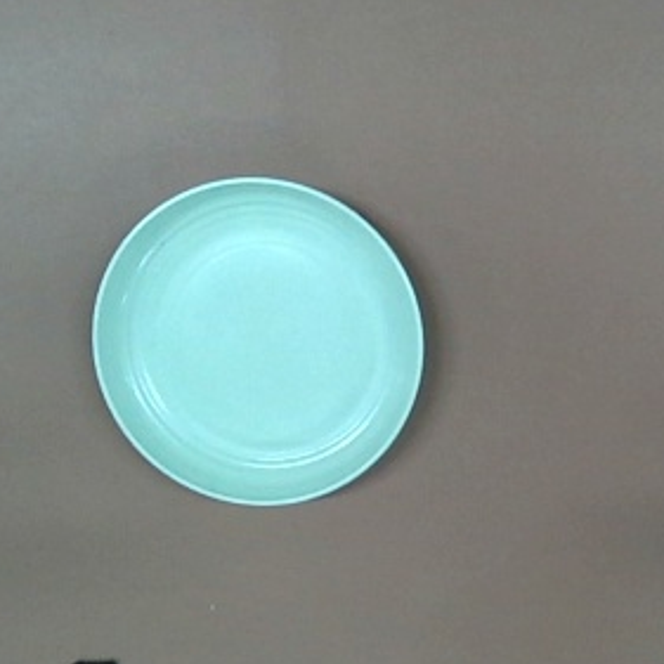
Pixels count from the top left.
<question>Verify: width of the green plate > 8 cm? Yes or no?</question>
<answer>yes</answer>
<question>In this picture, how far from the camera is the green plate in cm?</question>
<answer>56.7 cm</answer>
